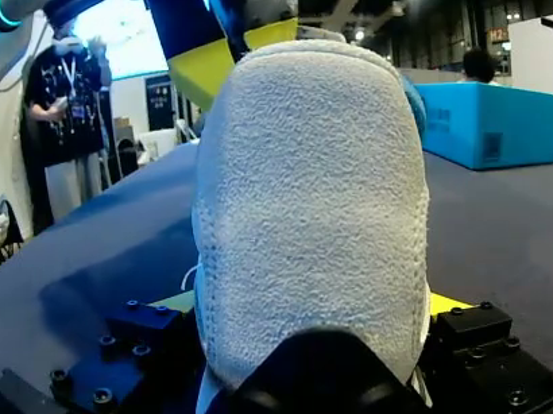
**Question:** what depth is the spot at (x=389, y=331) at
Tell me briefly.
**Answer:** It's roughly 60 millimetres from the lens.

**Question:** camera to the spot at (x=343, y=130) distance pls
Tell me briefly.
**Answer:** It's roughly 67 millimetres from the lens.

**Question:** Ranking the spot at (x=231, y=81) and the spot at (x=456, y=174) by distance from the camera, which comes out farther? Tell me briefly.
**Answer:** The spot at (x=456, y=174) sits farther back.

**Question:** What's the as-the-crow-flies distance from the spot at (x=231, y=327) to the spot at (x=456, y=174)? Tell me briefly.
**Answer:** It comes to 412 millimetres.

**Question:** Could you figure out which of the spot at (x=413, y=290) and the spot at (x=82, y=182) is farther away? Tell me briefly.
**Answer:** The spot at (x=82, y=182) sits farther back.

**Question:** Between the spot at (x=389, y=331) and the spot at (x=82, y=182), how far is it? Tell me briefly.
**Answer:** Roughly 1713 millimetres.

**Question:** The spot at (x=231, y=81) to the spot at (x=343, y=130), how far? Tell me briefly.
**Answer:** 35 millimetres

